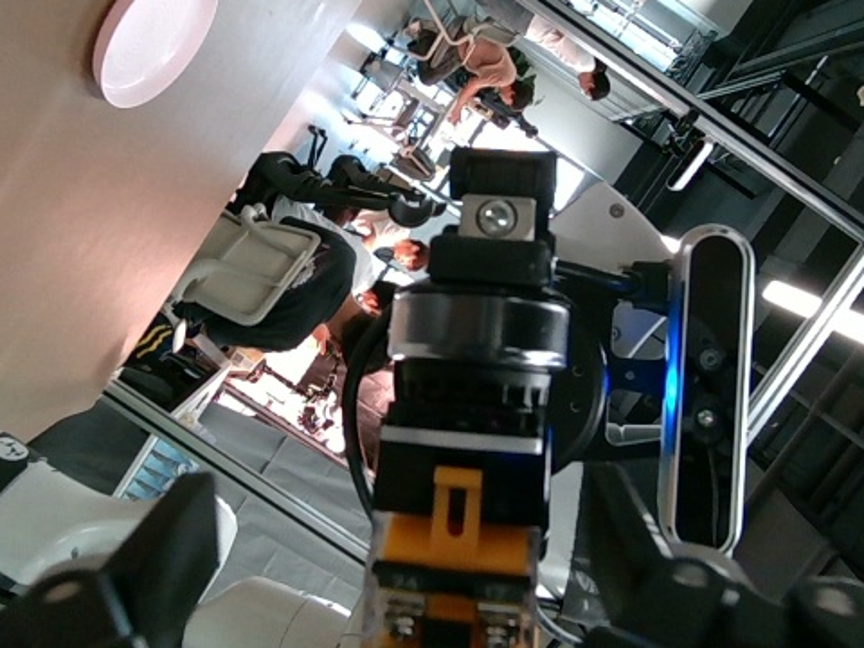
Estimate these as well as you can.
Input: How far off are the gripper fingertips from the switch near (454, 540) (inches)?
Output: Looks like 1.0 inches.
